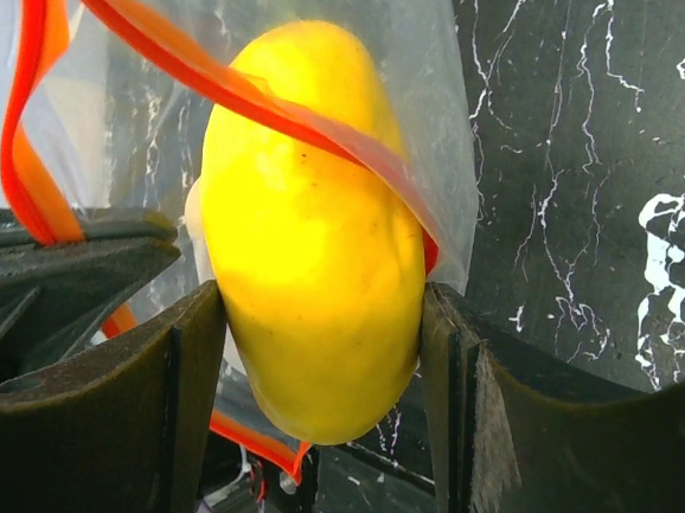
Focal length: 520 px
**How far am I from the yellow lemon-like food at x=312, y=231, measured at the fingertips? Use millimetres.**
It measures 38 mm.

